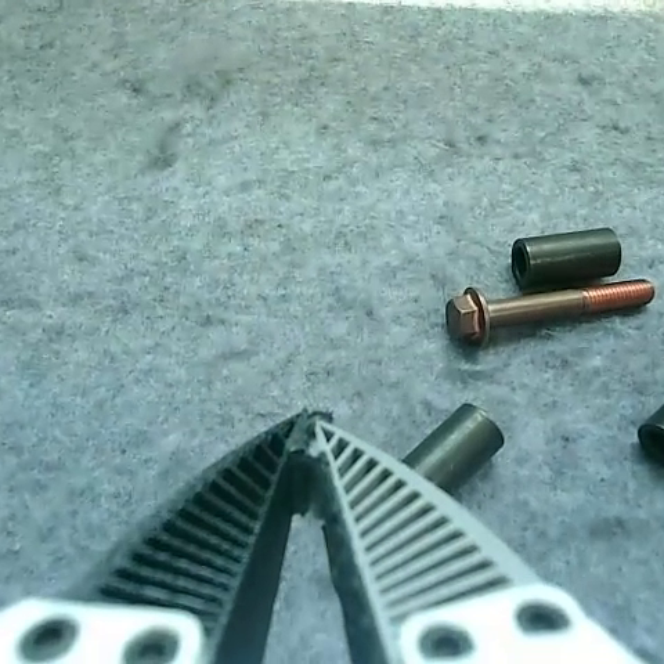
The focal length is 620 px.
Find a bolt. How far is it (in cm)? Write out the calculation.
Location: (547, 306)
Endpoints: (446, 318), (652, 299)
Size in pixels = √((652 - 446)² + (318 - 299)²) = 207 px
Real size ≈ 7.5 cm
Depth = focal length × real size / size in pixels = 620 × 7.5 / 207 = 22.5 cm
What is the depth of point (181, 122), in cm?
26.8
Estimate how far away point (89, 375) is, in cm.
21.4
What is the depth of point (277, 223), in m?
0.243
